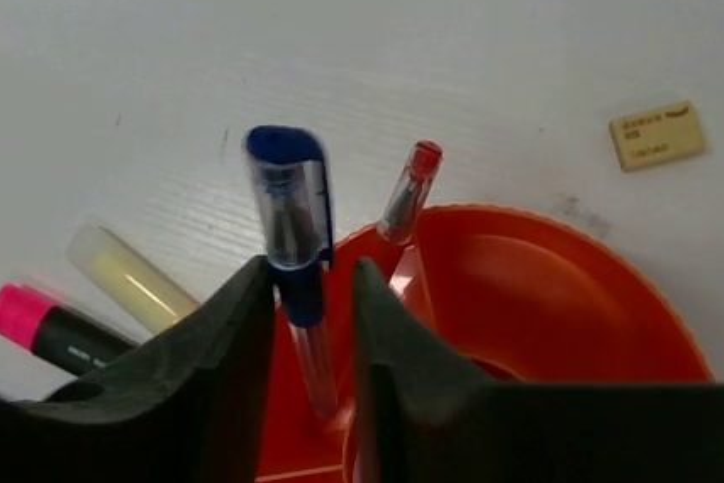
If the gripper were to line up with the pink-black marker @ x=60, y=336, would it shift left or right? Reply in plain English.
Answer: Left, I think.
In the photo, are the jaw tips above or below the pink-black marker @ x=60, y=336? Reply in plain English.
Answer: The jaw tips appear above the pink-black marker @ x=60, y=336 in the photo.
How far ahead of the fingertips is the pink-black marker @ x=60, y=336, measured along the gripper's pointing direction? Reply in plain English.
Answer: I'd say 7.4 cm.
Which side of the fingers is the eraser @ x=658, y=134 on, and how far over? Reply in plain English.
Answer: Something like 13.9 cm right.
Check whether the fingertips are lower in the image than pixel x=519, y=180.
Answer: Yes.
